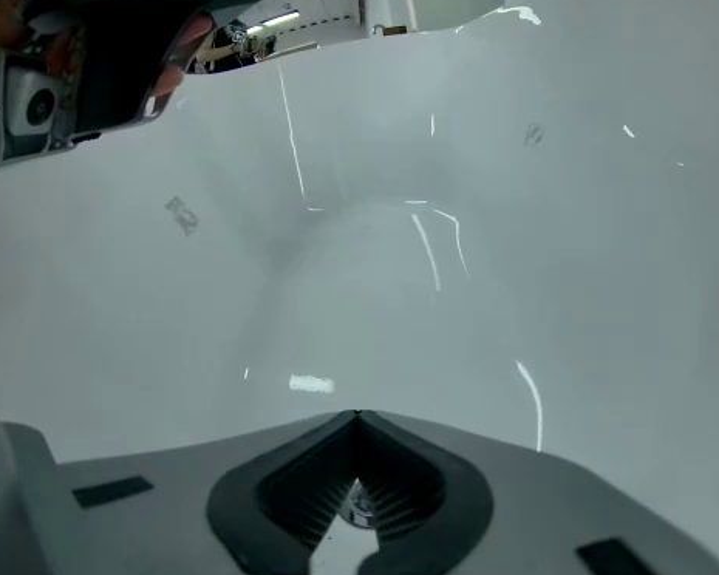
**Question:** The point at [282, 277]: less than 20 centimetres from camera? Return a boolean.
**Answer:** false

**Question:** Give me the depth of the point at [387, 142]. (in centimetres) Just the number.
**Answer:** 63

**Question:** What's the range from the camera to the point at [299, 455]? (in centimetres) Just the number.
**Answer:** 7

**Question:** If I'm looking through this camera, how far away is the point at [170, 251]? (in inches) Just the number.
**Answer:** 11

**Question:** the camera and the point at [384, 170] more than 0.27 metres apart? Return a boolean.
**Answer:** true

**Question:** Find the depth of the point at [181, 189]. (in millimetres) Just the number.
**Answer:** 307

